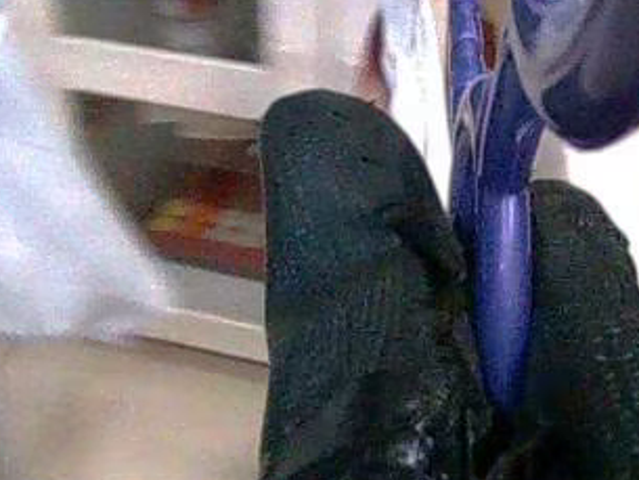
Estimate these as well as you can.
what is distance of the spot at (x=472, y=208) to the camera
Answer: About 81 mm
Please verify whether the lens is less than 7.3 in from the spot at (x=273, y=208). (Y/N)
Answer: Y
